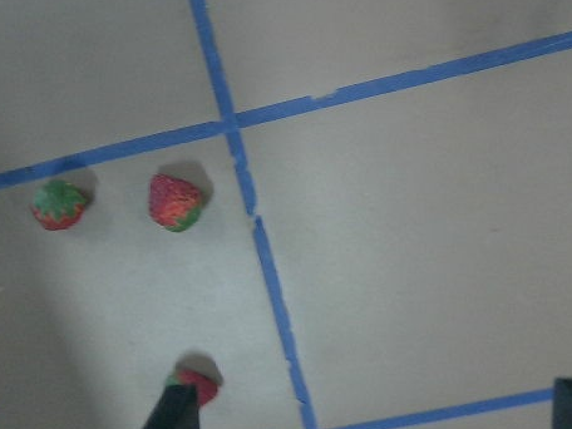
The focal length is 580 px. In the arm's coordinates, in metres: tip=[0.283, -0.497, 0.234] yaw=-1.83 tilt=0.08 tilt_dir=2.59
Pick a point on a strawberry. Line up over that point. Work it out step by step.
Strawberry: at (177, 201)
Where the gripper would land: (357, 211)
Gap right in the picture ≈ -0.109 m
Gap up in the picture ≈ 0.013 m
Picture right, in the arm's axes = (cos(yaw), sin(yaw)) = (cos(-1.83), sin(-1.83)) = (-0.256, -0.967)
Picture up, in the arm's axes = (-sin(yaw), cos(yaw)) = (0.967, -0.256)
Move = gap right * picture right + gap up * picture up = -0.109 * (-0.256, -0.967) + 0.013 * (0.967, -0.256) = (0.040, 0.102) m
Target = tip + move = (0.283, -0.497) + (0.040, 0.102) = (0.323, -0.395) m
Length of the move = sqrt(0.040^2 + 0.102^2) = 0.110 m
Lined up before the move (within 0.02 m)? 0.110 >= 0.02, so no
